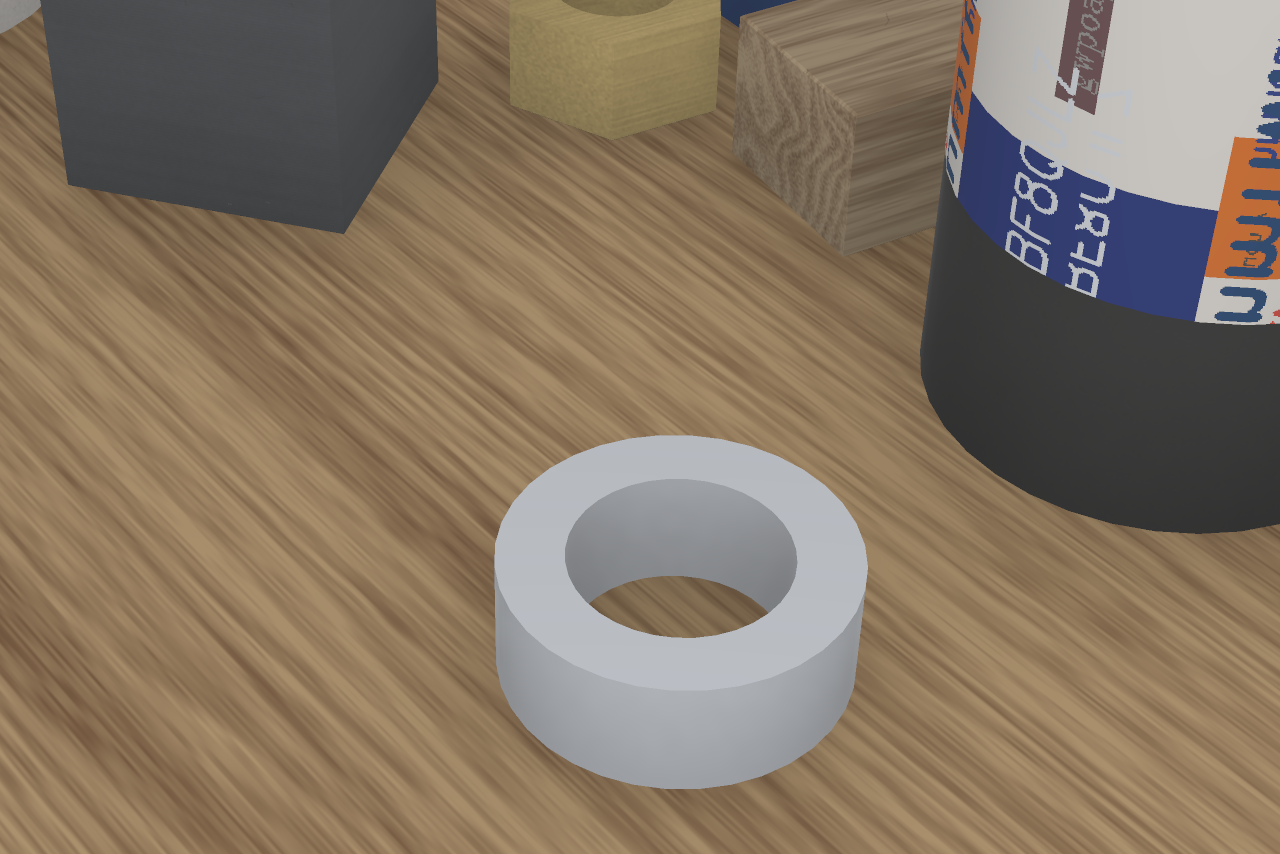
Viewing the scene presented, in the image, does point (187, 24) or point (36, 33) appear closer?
point (187, 24)

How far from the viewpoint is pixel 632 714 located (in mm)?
320

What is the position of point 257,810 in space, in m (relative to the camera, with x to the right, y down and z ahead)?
(-0.051, 0.051, 0.323)

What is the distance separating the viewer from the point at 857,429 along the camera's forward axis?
387 millimetres

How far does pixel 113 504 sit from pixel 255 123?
0.257 ft

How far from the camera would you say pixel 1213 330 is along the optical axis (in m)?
0.345

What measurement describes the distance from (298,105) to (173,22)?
0.024 metres

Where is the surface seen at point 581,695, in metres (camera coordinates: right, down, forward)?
(-0.008, 0.035, 0.322)

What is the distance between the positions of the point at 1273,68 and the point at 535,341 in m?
0.135

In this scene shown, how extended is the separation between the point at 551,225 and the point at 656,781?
131 mm

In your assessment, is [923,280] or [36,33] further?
[36,33]

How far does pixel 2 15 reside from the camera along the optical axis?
1.542ft

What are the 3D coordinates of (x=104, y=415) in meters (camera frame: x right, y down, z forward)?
(-0.084, -0.002, 0.385)

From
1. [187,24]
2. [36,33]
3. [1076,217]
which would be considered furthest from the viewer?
[36,33]

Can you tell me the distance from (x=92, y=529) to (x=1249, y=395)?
0.171 meters

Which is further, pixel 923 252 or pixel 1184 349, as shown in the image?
pixel 923 252

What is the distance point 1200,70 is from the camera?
32.0 cm

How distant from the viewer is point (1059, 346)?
1.170 ft

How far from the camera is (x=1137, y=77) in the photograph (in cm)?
32.4

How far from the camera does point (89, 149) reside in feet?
1.397

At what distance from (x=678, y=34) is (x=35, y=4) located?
13.1 centimetres

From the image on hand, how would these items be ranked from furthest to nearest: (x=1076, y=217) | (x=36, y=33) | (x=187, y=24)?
1. (x=36, y=33)
2. (x=187, y=24)
3. (x=1076, y=217)

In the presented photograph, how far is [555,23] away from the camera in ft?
1.444
